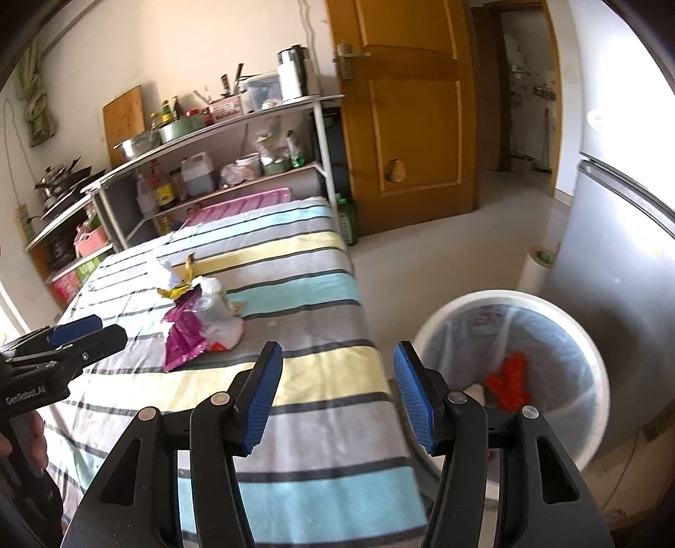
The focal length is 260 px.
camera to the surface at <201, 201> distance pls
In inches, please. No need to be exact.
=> 47 inches
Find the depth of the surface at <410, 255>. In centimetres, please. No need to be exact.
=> 117 centimetres
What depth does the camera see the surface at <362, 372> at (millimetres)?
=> 186 millimetres
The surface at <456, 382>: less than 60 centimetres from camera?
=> Yes
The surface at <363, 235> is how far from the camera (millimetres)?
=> 1339 millimetres
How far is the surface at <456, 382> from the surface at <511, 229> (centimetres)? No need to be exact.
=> 135 centimetres
